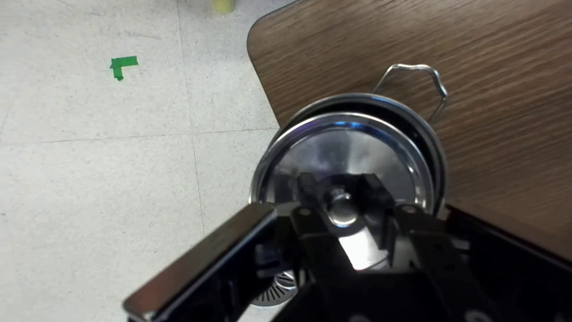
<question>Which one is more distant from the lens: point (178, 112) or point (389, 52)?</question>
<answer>Point (178, 112).</answer>
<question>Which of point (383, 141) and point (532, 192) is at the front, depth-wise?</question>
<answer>Point (383, 141).</answer>
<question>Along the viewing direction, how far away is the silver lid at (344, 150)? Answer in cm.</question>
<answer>Approximately 17.6 centimeters.</answer>
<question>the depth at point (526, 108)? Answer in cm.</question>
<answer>Approximately 19.3 centimeters.</answer>
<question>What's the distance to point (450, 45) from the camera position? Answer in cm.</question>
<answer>Approximately 18.9 centimeters.</answer>
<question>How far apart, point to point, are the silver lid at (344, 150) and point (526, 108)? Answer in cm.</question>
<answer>Approximately 11.4 centimeters.</answer>
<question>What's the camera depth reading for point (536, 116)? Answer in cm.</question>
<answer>Approximately 19.3 centimeters.</answer>
